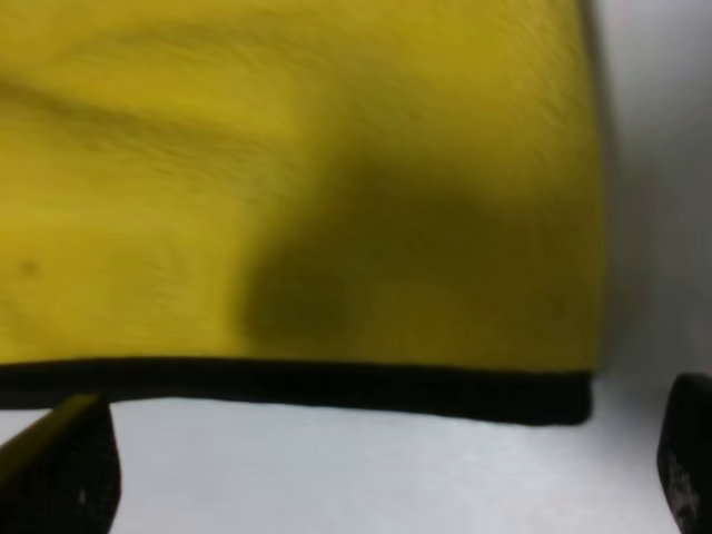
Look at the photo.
the spot at pixel 359,91 z distance from camera:
12.7 centimeters
depth reading for the spot at pixel 226,247:
13.9 centimeters
camera range to the spot at pixel 220,135:
13.5 centimeters
